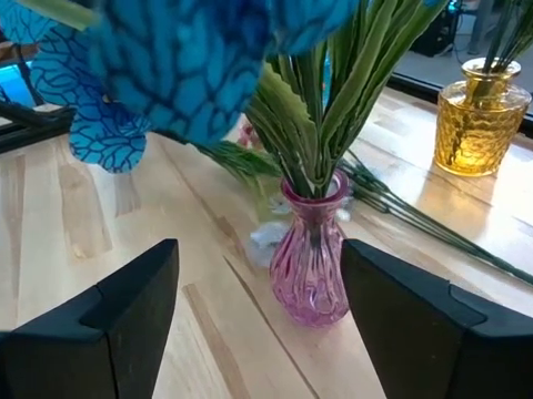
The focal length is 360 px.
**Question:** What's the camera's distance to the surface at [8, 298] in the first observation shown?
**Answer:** 297 millimeters

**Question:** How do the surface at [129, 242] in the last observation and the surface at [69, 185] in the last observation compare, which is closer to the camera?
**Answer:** the surface at [129, 242] in the last observation

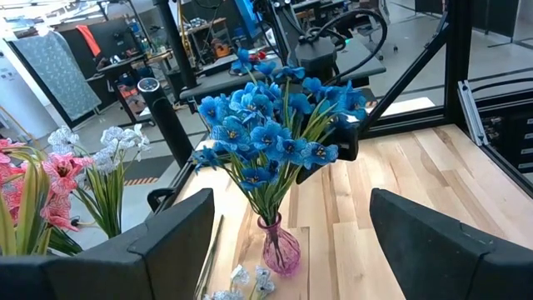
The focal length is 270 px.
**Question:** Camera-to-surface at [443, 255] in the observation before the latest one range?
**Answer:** 301 millimeters

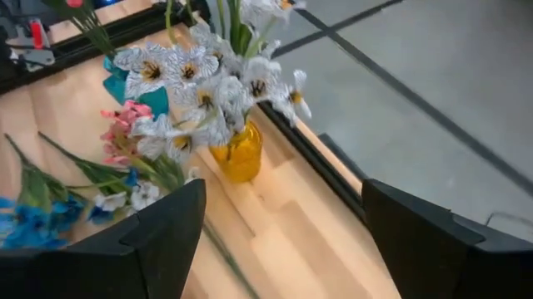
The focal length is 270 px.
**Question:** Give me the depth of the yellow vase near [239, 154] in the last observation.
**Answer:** 356 millimeters

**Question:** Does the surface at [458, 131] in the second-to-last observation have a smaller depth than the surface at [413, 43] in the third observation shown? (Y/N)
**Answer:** Y

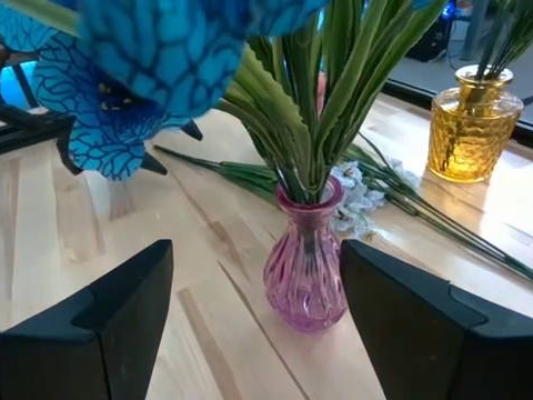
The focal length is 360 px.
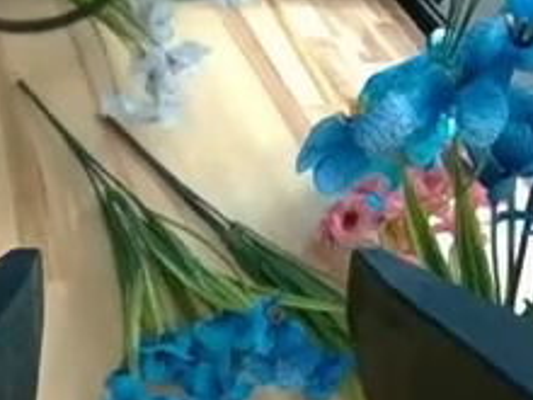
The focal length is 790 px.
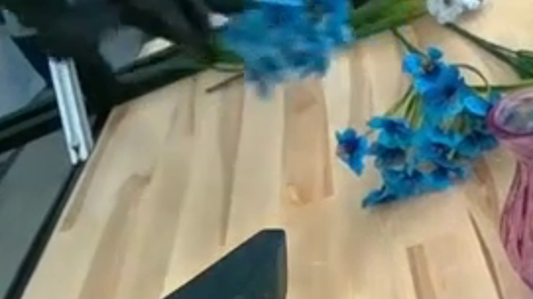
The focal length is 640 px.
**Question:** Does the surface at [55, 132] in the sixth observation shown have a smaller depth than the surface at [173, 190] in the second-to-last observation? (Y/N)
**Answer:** N

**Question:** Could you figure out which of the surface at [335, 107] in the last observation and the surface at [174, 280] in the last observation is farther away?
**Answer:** the surface at [335, 107] in the last observation

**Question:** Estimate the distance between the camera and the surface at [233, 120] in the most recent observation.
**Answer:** 645 millimeters

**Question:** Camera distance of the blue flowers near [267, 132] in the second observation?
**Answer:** 246 millimeters

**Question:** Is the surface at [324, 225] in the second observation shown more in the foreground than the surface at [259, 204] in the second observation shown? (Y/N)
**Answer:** N

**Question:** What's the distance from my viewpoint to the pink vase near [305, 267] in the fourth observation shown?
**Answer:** 218 millimeters

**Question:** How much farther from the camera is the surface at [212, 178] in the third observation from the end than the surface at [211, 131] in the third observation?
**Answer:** 163 millimeters

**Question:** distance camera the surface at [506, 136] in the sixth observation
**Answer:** 259 millimeters

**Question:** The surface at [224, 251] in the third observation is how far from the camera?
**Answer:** 359 millimeters

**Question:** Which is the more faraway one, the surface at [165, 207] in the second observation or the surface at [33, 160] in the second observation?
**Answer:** the surface at [165, 207] in the second observation

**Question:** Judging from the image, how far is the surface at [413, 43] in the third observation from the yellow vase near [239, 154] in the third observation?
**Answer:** 1953 millimeters

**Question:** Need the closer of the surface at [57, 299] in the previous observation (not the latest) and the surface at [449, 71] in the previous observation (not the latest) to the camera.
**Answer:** the surface at [449, 71] in the previous observation (not the latest)

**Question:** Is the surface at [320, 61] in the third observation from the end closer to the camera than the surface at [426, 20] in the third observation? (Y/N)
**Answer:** Y

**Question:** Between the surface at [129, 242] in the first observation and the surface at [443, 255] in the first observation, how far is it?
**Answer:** 279 millimeters

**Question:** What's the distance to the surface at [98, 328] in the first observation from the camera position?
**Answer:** 56 millimeters

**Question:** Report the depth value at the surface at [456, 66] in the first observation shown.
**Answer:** 2792 millimeters

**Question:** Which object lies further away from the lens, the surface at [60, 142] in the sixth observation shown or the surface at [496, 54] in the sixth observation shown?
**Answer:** the surface at [60, 142] in the sixth observation shown

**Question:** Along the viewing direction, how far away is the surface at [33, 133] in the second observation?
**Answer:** 4538 millimeters

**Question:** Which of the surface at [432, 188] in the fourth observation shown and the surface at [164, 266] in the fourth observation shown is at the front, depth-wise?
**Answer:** the surface at [164, 266] in the fourth observation shown

